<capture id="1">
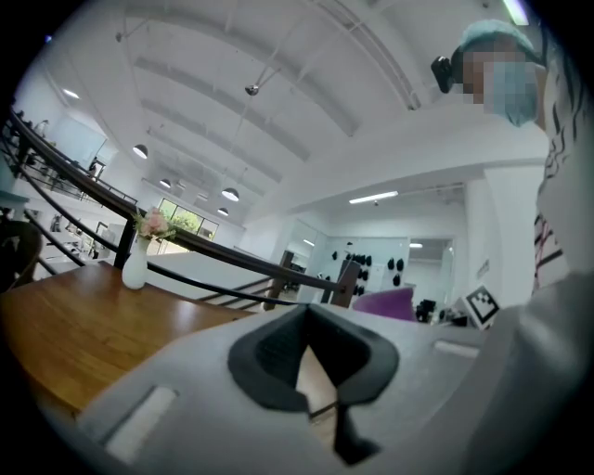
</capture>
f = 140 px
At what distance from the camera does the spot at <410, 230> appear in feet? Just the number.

10.0

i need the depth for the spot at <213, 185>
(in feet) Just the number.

18.7

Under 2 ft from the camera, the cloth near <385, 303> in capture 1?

yep

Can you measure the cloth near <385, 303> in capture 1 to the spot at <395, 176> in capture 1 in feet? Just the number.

5.6

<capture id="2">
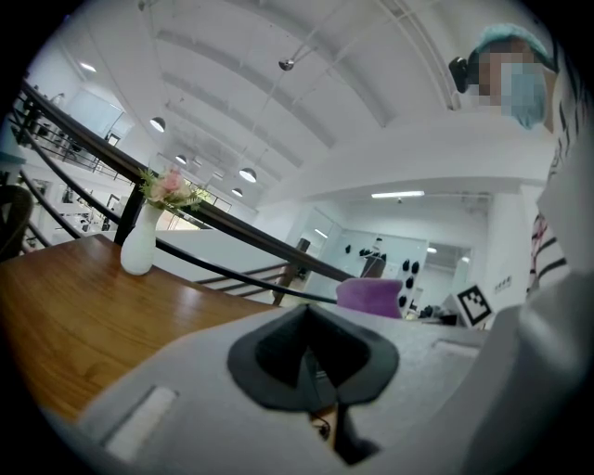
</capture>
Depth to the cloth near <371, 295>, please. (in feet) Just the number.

0.7

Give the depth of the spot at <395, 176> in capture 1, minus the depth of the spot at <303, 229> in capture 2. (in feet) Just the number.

-8.7

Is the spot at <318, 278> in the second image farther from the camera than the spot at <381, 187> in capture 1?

yep

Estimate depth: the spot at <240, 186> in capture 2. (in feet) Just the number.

19.8

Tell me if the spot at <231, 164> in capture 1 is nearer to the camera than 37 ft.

yep

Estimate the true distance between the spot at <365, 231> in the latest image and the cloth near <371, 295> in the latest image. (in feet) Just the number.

14.8

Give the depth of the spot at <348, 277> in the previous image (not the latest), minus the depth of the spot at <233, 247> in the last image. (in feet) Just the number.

-1.4

